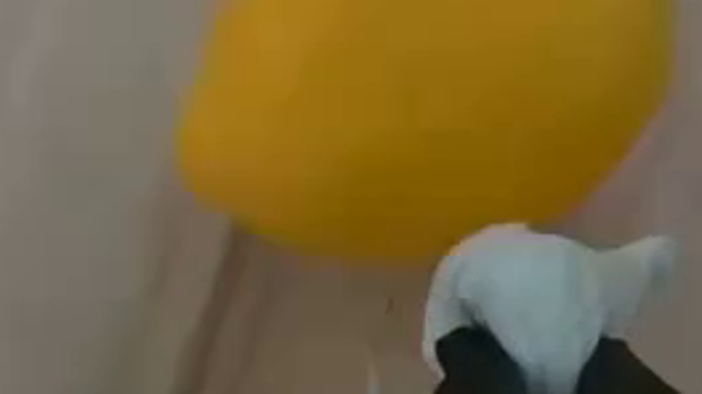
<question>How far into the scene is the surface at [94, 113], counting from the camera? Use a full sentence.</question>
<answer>In this image, the depth of the surface at [94, 113] is roughly 17 cm.</answer>
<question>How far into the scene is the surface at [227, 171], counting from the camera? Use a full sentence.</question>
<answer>In this image, the depth of the surface at [227, 171] is roughly 12 cm.</answer>
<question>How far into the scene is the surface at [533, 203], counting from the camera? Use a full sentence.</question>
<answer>In this image, the depth of the surface at [533, 203] is roughly 12 cm.</answer>
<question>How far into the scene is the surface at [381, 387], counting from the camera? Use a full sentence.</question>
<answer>In this image, the depth of the surface at [381, 387] is roughly 16 cm.</answer>
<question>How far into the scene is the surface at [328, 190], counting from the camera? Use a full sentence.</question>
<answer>In this image, the depth of the surface at [328, 190] is roughly 12 cm.</answer>
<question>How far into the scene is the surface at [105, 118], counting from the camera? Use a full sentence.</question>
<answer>In this image, the depth of the surface at [105, 118] is roughly 17 cm.</answer>
